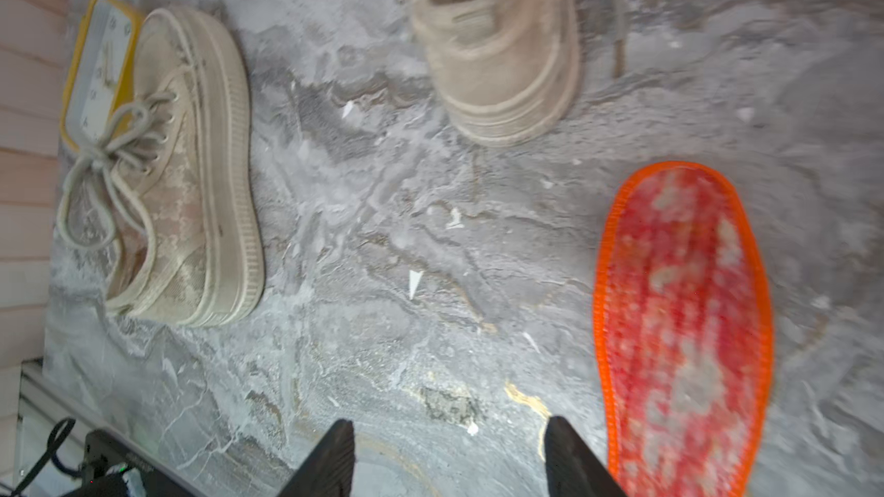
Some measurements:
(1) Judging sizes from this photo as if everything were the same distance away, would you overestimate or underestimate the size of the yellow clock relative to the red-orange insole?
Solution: Underestimate
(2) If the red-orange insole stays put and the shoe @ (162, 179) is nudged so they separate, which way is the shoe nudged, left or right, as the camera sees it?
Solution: Left
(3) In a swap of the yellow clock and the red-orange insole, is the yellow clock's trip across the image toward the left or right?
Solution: Right
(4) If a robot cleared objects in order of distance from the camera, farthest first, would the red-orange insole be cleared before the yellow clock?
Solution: No
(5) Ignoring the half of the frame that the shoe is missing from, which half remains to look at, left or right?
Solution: Left
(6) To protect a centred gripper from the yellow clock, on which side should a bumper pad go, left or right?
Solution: Left
